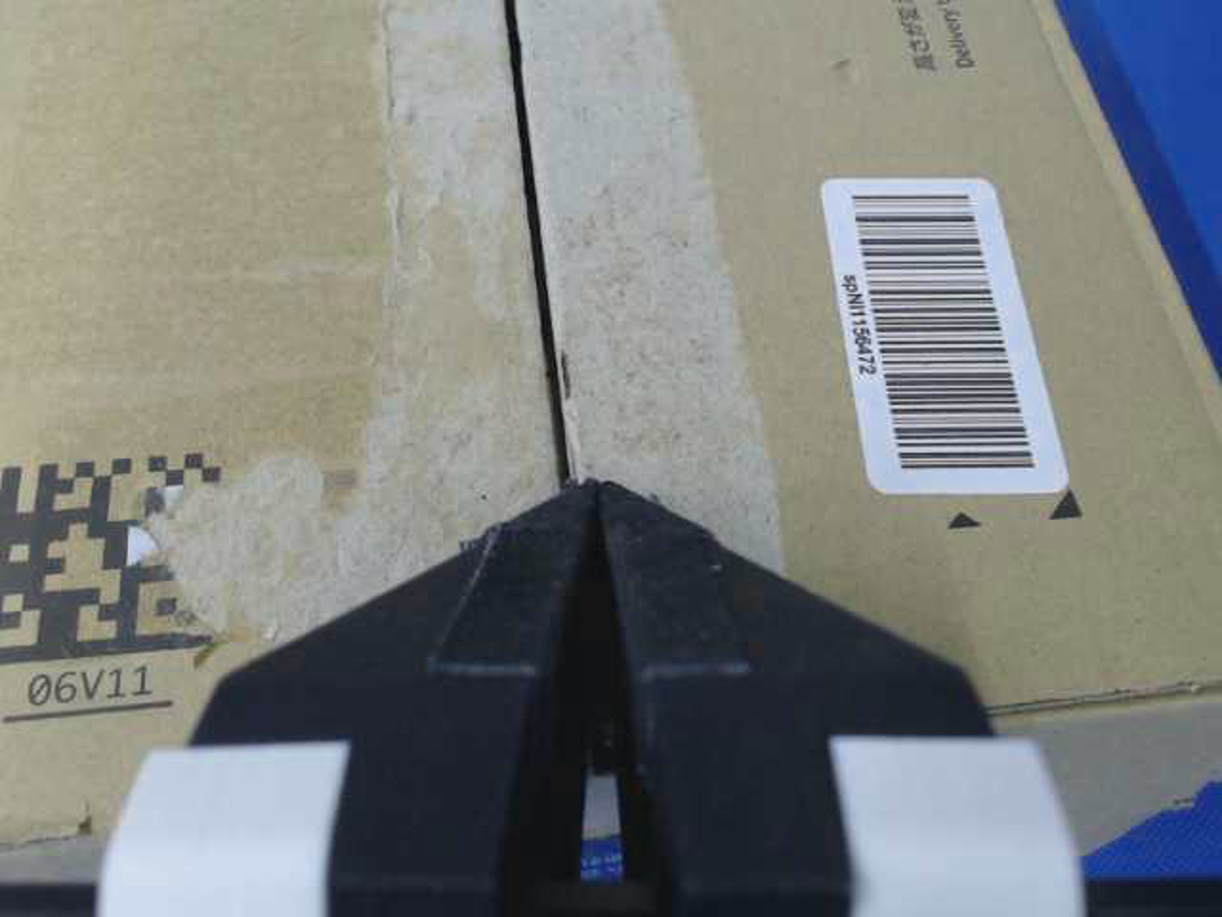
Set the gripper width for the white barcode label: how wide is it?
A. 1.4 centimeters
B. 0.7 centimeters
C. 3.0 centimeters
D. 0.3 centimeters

C.

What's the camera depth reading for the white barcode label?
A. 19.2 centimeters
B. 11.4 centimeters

A.

